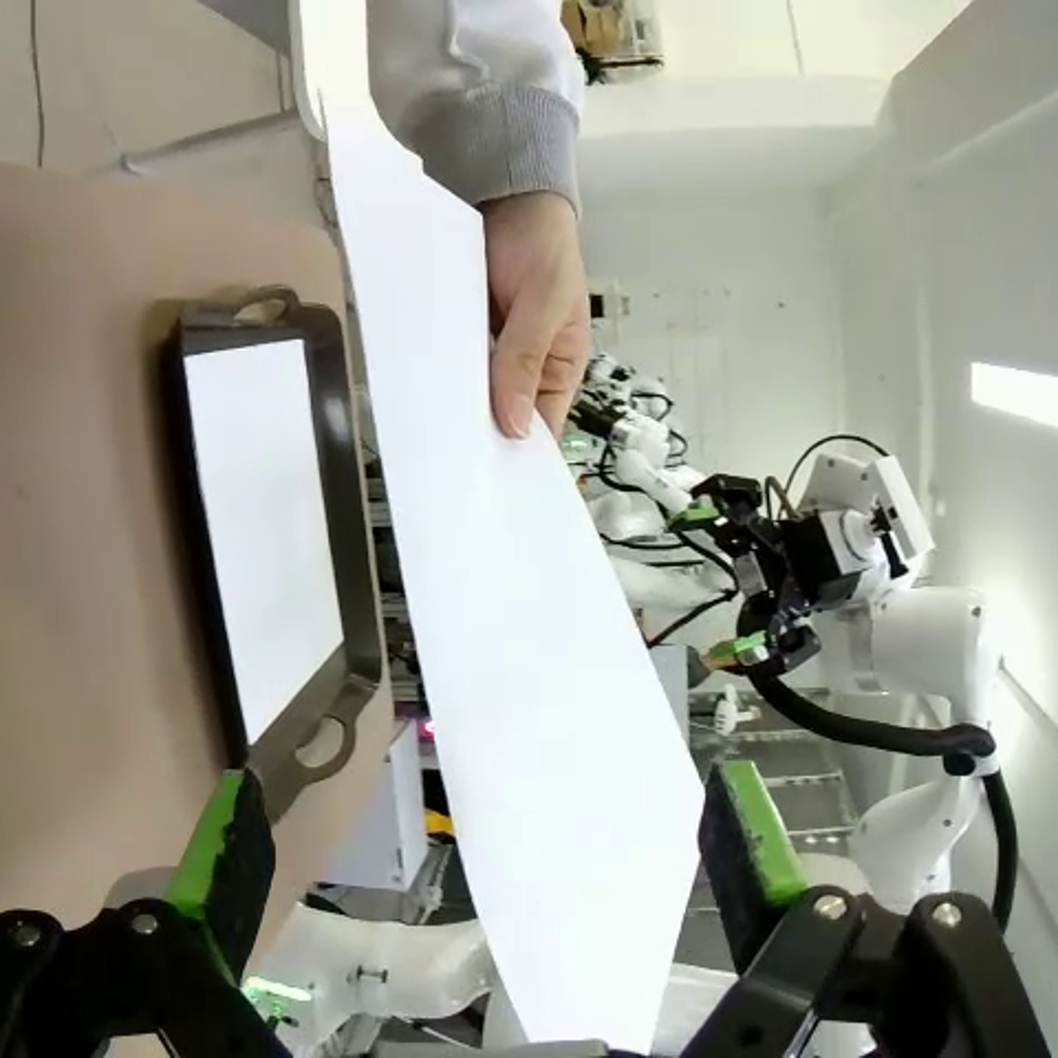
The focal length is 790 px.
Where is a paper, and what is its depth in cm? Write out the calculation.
Position in the image: (252, 406)
Edge pixels: (242, 349), (291, 698)
Apparent size = sqrt((291 - 242)^2 + (698 - 349)^2) = 352 px
Real size ≈ 29.6 cm
Depth = focal length * real size / apparent size = 790 * 29.6 / 352 = 66.4 cm
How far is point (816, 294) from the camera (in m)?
4.613
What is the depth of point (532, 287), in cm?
29.7
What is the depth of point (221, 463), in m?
0.566
